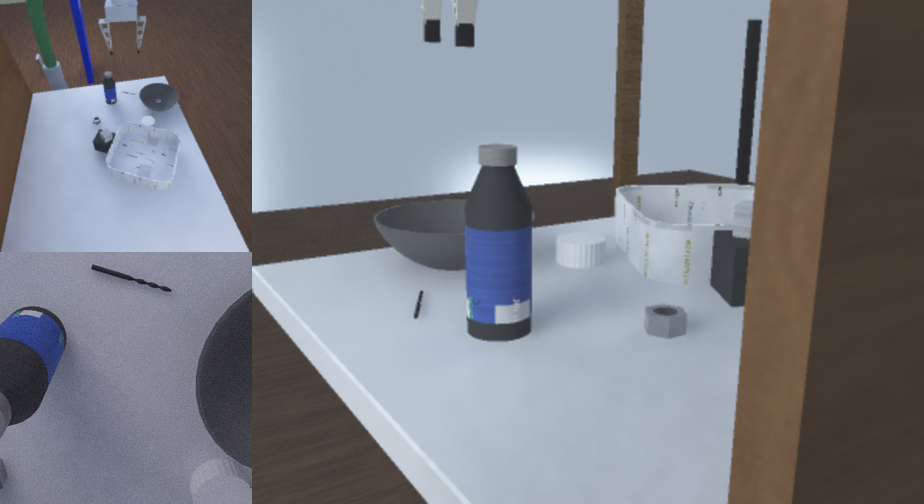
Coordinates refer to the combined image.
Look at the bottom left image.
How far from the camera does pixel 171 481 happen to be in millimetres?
415

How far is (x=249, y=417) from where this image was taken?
1.227 feet

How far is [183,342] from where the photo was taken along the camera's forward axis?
1.193ft

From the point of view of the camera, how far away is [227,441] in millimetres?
350

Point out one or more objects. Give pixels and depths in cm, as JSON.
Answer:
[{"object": "bottle", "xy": [5, 377], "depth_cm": 24.1}, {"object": "cap", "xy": [221, 491], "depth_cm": 38.8}]

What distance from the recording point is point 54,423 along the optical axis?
1.285ft

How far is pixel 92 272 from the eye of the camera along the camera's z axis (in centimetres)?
34.2
